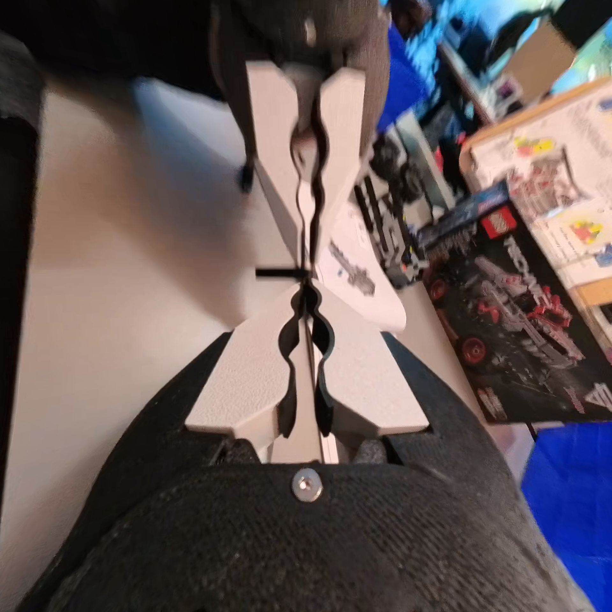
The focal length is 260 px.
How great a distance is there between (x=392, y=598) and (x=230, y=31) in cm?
20.4

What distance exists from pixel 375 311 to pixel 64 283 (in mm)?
244

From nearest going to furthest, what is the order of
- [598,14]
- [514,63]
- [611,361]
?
[611,361] < [598,14] < [514,63]

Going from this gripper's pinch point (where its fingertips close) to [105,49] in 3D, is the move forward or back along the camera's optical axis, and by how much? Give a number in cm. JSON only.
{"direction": "forward", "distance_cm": 3.1}

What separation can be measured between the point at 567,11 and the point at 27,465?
7.939ft

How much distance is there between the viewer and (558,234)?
38.2 cm

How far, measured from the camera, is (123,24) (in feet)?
0.562

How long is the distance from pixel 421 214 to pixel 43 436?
1.892 ft

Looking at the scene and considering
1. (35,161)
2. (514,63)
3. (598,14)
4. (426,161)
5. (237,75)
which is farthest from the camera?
(514,63)

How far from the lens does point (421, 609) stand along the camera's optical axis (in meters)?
0.037

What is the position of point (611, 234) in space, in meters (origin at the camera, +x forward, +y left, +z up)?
(0.357, -0.425, 0.100)

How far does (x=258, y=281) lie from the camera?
22.8 cm

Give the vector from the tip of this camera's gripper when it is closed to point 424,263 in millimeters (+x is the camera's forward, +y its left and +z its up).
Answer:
(192, -159, 43)

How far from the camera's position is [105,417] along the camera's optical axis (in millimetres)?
138

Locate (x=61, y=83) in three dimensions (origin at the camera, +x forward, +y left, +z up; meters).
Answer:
(0.192, 0.183, 0.166)

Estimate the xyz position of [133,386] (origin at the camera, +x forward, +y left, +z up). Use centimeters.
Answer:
(15.0, 10.1, -4.7)

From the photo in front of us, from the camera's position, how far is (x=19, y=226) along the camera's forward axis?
0.491 ft

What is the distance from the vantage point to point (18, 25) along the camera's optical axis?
176mm

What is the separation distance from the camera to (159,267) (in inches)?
7.22

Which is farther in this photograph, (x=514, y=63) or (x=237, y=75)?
(x=514, y=63)

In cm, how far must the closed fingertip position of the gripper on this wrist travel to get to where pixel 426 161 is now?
69.9

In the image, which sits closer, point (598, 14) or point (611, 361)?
point (611, 361)

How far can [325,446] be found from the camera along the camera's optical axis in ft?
0.661

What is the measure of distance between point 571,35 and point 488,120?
1.463 ft

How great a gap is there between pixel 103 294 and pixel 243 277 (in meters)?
0.096

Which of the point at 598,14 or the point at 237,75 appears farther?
the point at 598,14

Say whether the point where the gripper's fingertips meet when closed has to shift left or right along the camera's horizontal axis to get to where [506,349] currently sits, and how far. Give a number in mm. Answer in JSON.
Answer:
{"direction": "right", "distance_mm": 255}
